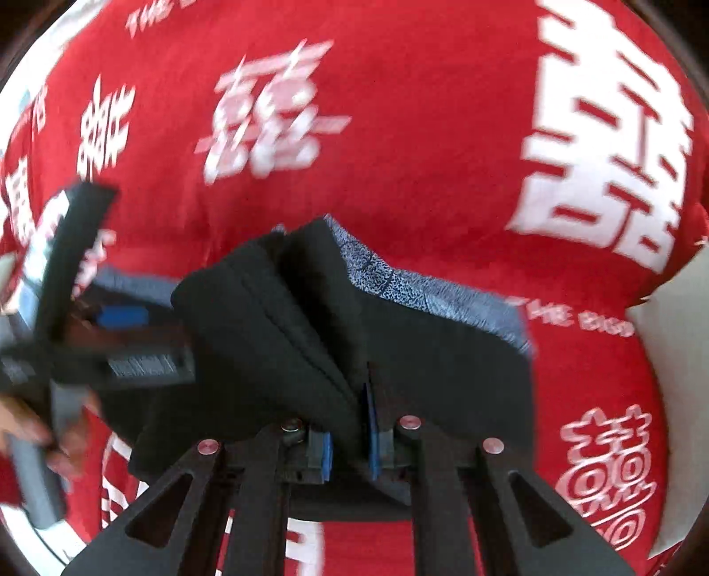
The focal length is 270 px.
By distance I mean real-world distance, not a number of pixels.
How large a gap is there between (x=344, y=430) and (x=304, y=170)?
23.8 centimetres

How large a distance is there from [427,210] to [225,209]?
0.754ft

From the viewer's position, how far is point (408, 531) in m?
0.139

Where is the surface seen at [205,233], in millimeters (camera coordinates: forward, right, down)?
(325, -193, -92)

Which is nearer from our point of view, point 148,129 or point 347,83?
point 347,83

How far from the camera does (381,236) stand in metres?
0.288

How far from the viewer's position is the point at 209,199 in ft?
0.924

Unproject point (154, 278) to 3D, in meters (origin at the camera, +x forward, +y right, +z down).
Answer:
(0.290, -0.253, -0.030)

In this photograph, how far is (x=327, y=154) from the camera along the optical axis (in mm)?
230

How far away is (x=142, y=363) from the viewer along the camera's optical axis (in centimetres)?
10.9

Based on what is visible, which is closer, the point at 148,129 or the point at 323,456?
the point at 323,456

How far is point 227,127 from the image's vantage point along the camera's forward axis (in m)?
0.228

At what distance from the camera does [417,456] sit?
0.219 feet

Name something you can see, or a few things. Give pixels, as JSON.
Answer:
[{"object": "pale grey cushion", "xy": [678, 354]}, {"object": "pants", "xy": [288, 319]}]

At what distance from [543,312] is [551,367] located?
0.070 meters

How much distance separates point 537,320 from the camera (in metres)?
0.246

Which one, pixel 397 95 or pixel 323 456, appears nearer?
pixel 323 456

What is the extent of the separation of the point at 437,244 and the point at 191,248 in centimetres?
33.5
